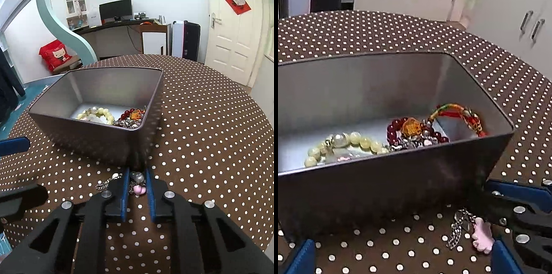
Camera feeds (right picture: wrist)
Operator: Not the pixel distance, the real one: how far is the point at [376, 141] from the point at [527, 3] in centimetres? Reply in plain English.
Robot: From the point at [376, 141] to the point at [527, 3] it is 104.9 cm.
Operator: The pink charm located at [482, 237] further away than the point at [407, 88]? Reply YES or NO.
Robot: NO.
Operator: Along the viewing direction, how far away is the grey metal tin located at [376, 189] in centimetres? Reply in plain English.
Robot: The grey metal tin located at [376, 189] appears at a camera distance of 14.5 cm.
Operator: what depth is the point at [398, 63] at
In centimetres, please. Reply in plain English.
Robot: Along the camera's viewing axis, the point at [398, 63] is 20.6 cm out.
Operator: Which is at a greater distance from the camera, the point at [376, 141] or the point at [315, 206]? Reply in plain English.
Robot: In this photo, of the point at [376, 141] and the point at [315, 206], the more distant one is the point at [376, 141].
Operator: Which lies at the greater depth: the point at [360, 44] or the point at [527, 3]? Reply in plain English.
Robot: Of the point at [360, 44] and the point at [527, 3], the one with the larger depth is the point at [527, 3].
